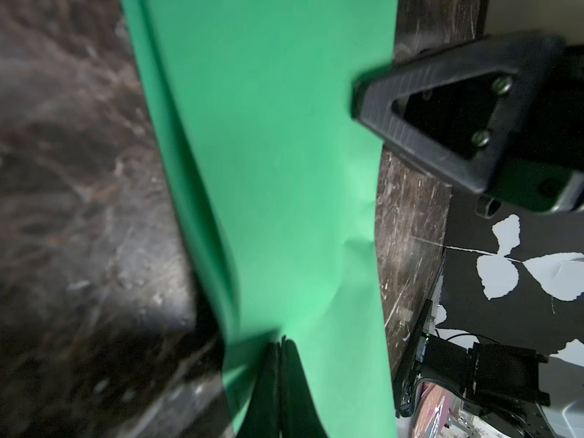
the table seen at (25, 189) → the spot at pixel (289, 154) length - 5.7 cm
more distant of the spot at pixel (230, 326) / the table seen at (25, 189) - the spot at pixel (230, 326)
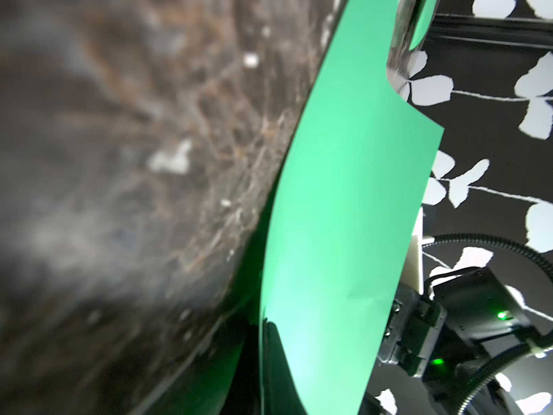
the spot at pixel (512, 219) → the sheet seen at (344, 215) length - 67.3 cm
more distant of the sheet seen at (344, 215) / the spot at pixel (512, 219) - the spot at pixel (512, 219)
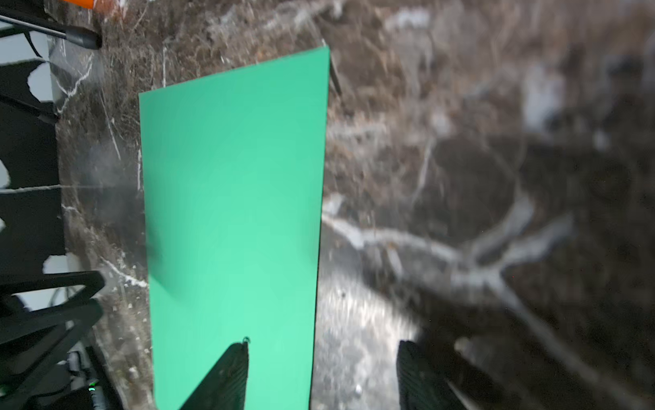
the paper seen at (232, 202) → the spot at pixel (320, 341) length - 8.8 cm
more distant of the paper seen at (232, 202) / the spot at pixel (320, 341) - the paper seen at (232, 202)
